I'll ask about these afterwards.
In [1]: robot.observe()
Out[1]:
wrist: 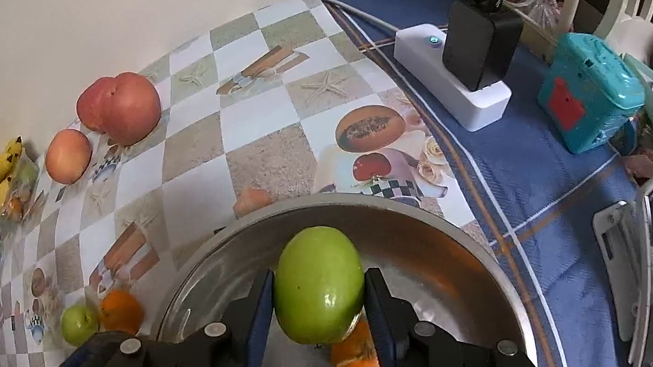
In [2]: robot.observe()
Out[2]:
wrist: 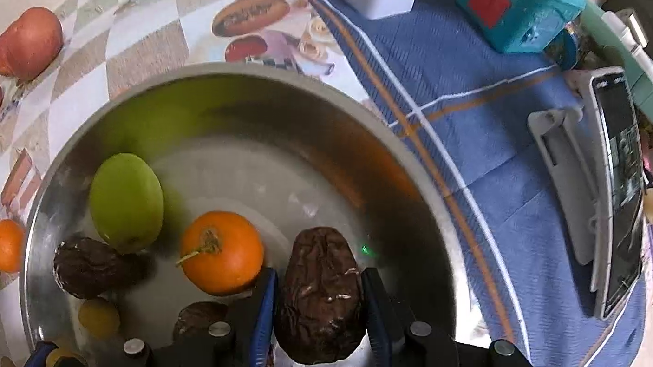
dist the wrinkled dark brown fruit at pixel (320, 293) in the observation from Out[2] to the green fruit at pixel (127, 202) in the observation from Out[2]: 9.0 centimetres
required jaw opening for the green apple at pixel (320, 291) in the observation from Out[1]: 3.6 centimetres
